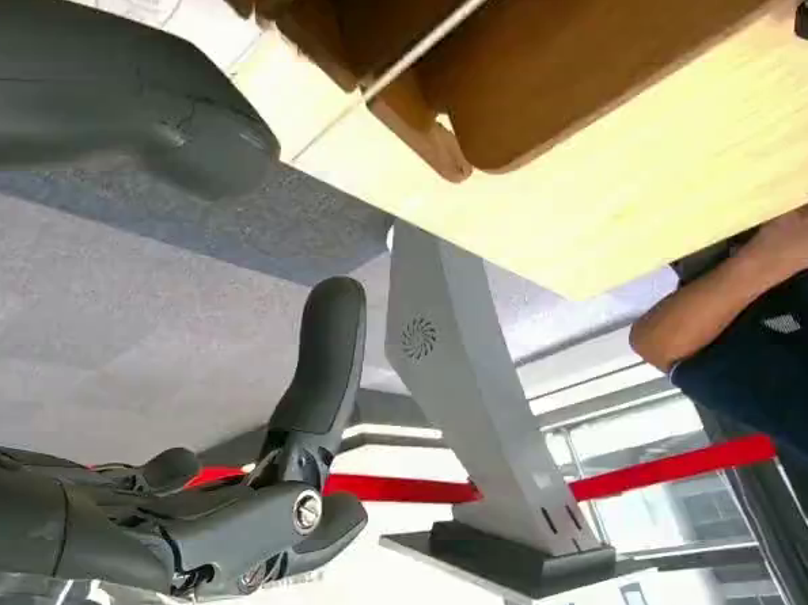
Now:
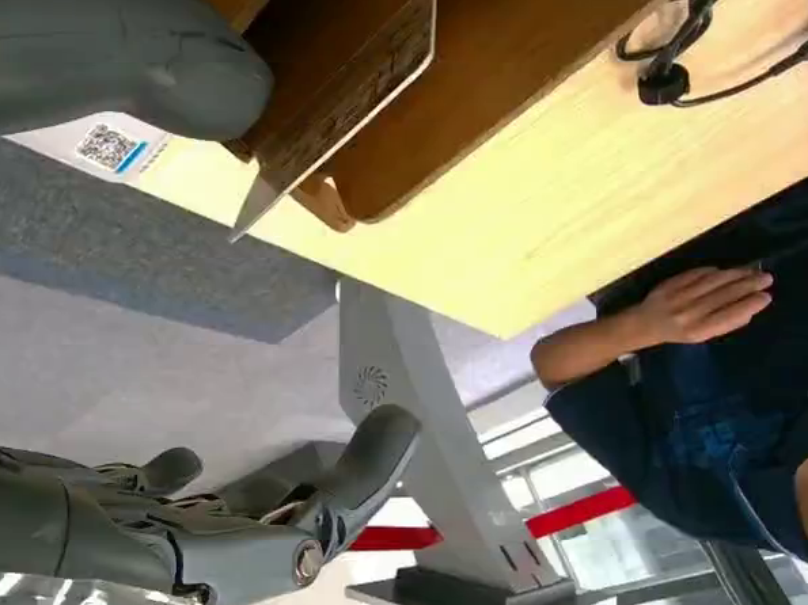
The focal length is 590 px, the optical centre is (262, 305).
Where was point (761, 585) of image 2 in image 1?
[806, 560]
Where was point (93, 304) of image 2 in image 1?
[140, 241]
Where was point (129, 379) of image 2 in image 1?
[174, 316]
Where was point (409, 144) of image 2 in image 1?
[554, 80]
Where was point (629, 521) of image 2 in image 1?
[669, 488]
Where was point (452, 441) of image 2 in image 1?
[498, 397]
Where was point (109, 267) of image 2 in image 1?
[158, 204]
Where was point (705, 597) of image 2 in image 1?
[742, 568]
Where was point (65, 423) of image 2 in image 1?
[111, 356]
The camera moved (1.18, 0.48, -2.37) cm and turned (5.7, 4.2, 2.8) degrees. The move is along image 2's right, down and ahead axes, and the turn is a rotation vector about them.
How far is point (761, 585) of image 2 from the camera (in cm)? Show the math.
Same point in image 1: (806, 560)
Lens distortion: small
Corrected for the turn = (806, 560) rotated by (-5.7, -4.2, -2.8) degrees = (766, 588)
Disparity in x = 766 - 761 = 5 px, too small to triangulate
Estimated depth ≈ 240.3 cm
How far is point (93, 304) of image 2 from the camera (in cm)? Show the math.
Same point in image 1: (140, 241)
Lens distortion: small
Corrected for the turn = (140, 241) rotated by (-5.7, -4.2, -2.8) degrees = (93, 306)
Disparity in y = 306 - 304 = 2 px, too small to triangulate
Estimated depth ≈ 173.2 cm
